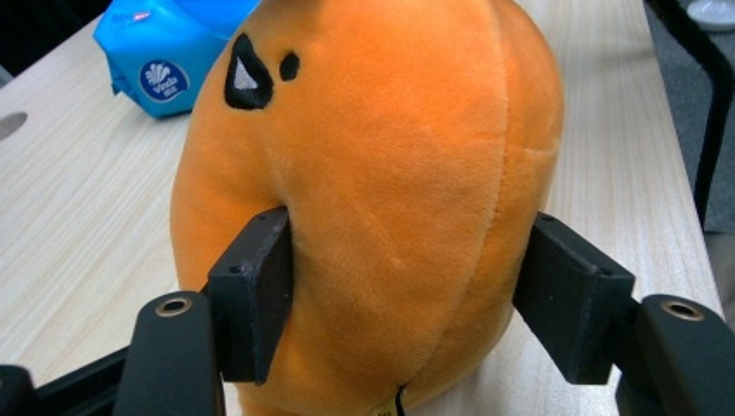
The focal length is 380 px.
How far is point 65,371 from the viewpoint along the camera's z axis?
0.173 metres

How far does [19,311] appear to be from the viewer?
0.664 ft

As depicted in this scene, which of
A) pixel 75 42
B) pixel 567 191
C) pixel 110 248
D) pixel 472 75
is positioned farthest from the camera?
pixel 75 42

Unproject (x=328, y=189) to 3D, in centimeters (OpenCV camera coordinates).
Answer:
(-0.8, -0.4, 7.5)

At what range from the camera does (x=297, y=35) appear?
7.7 cm

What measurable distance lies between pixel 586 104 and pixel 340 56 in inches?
7.21

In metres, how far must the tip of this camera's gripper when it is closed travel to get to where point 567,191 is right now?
0.103

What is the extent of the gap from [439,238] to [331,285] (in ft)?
0.083

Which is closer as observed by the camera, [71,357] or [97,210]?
[71,357]

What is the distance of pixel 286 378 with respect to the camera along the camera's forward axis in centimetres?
9.0

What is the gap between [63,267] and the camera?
21.5cm

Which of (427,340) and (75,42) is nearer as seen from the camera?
(427,340)

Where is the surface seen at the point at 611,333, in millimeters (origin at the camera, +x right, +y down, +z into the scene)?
(46, 24, 71)

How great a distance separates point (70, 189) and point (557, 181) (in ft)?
1.018

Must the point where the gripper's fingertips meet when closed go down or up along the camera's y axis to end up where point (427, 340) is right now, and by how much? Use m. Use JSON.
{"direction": "down", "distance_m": 0.020}

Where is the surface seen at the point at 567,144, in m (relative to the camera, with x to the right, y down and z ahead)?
(0.101, -0.032, 0.190)

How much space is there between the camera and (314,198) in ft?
0.255

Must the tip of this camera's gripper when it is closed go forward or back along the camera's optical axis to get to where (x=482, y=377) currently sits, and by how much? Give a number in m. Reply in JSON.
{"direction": "forward", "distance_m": 0.021}

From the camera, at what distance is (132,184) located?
25.0 centimetres

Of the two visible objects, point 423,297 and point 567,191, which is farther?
point 567,191

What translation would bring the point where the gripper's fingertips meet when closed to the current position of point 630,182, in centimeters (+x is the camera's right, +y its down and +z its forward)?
(10.9, -1.9, 5.5)

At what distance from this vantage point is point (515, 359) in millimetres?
135

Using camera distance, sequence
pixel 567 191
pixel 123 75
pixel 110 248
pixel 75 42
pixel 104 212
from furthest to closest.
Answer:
pixel 75 42, pixel 123 75, pixel 104 212, pixel 110 248, pixel 567 191

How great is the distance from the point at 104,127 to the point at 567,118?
1.108 ft

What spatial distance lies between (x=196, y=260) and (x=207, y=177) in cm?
2.3

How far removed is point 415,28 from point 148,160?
253mm

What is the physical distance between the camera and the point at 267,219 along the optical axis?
0.084 m
